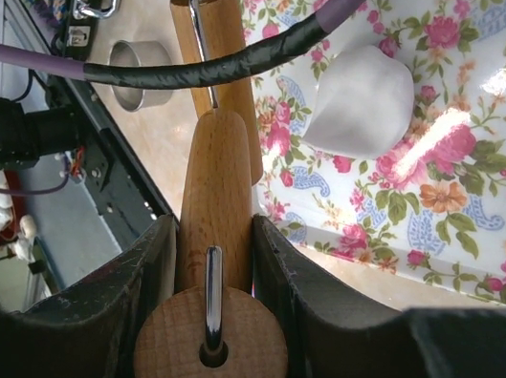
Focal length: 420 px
Looking at the white dough at pixel x=364, y=96 and the wooden roller at pixel x=221, y=14, what sits nearer the lens is the wooden roller.
The physical width of the white dough at pixel x=364, y=96 comes out to 6 cm.
